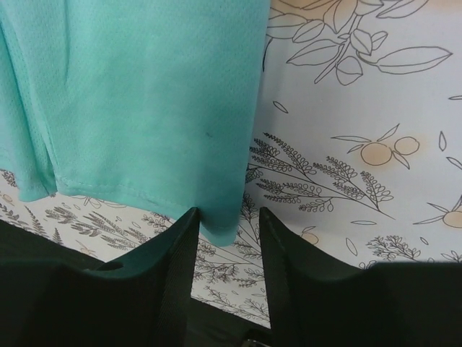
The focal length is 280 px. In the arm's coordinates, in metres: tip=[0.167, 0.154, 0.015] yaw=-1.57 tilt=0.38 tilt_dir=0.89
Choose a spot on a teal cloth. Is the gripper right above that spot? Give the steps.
Teal cloth: pixel (128, 97)
Spot straight below the gripper: (228, 213)
Offset right in the image ≈ -0.045 m
Offset up in the image ≈ 0.058 m
Image right, in the arm's axes = (cos(yaw), sin(yaw)) = (cos(-1.57), sin(-1.57)) = (0.001, -1.000)
Image up, in the arm's axes = (-sin(yaw), cos(yaw)) = (1.000, 0.001)
Move = offset right * image right + offset up * image up = -0.045 * (0.001, -1.000) + 0.058 * (1.000, 0.001) = (0.058, 0.045) m
New position = tip + move = (0.167, 0.154) + (0.058, 0.045) = (0.225, 0.199) m
Length of the move = sqrt(0.058^2 + 0.045^2) = 0.073 m
Lined up (within 0.02 m)? 0.073 >= 0.02, so no
